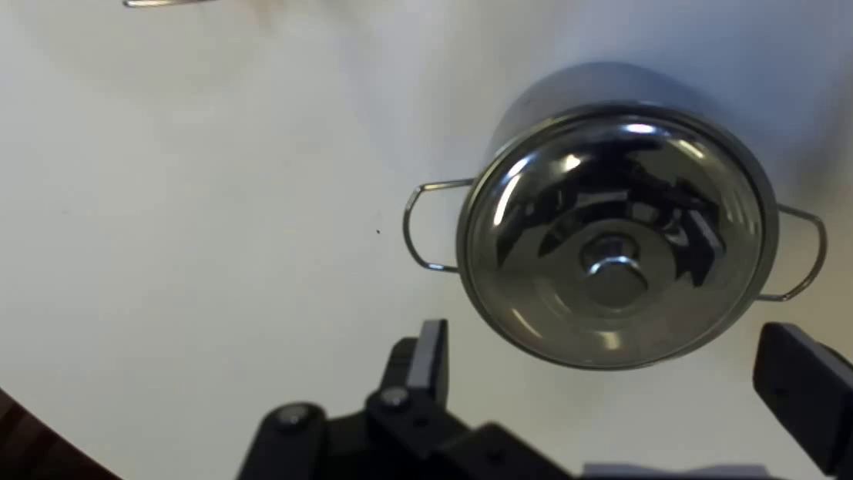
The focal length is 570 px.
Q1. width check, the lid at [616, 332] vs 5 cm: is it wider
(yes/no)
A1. yes

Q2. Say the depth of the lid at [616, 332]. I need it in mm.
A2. roughly 176 mm

